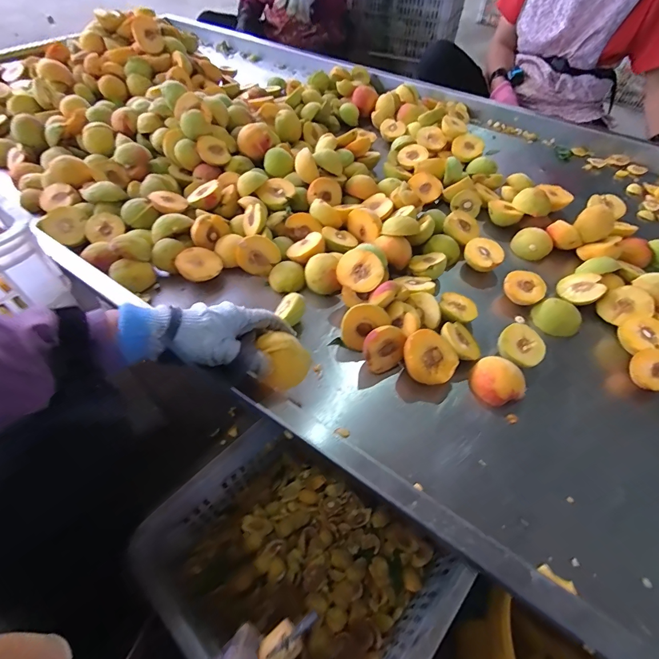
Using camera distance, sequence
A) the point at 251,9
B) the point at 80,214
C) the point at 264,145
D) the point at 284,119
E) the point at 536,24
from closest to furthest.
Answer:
the point at 80,214, the point at 264,145, the point at 284,119, the point at 536,24, the point at 251,9

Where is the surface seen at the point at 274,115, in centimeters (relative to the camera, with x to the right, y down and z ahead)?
(-12.8, -49.6, 83.7)

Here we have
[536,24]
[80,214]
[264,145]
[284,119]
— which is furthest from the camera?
[536,24]

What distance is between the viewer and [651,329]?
0.519 metres

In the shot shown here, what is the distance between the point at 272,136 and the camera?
0.776 meters

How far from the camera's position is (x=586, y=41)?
1.013 meters

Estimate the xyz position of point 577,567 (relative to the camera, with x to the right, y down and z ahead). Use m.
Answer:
(0.249, 0.240, 0.362)

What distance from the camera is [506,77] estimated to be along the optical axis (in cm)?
115.1

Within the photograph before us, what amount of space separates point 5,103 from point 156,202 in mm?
560

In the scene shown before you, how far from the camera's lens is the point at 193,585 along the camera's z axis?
22.29 inches

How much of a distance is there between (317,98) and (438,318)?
2.390ft

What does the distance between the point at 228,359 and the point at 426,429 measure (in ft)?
0.852

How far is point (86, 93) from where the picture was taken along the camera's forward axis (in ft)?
2.986

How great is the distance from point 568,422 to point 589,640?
244 millimetres

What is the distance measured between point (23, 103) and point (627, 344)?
129.8 cm

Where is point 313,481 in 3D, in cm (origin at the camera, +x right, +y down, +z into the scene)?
(-2.9, 28.1, 66.8)

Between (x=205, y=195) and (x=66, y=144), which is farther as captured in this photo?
(x=66, y=144)

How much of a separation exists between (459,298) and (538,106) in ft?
3.291

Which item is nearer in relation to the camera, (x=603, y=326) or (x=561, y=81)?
(x=603, y=326)

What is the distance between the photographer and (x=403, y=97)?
0.972m

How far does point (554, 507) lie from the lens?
0.398 m

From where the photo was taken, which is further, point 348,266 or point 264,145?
point 264,145

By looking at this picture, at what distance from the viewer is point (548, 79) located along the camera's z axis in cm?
111.3
